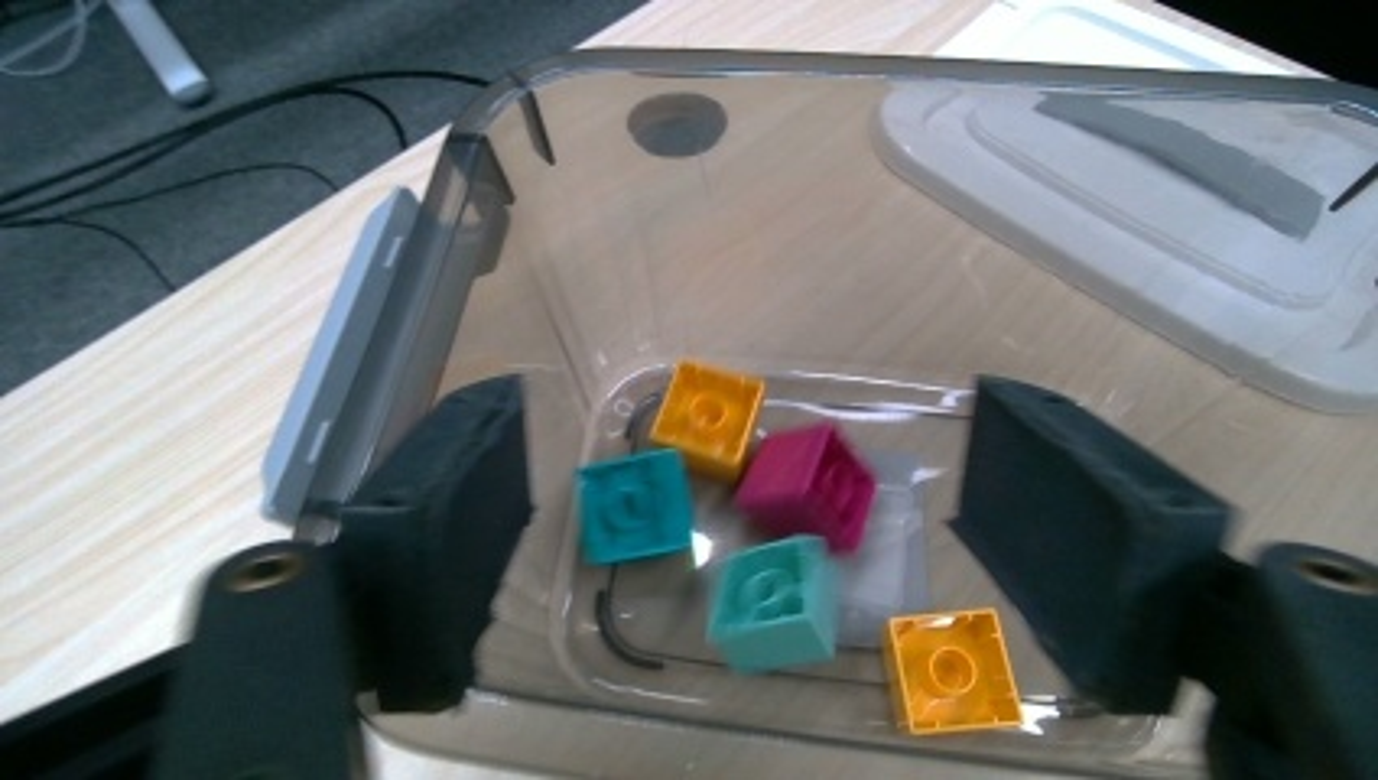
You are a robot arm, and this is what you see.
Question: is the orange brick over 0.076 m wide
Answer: No.

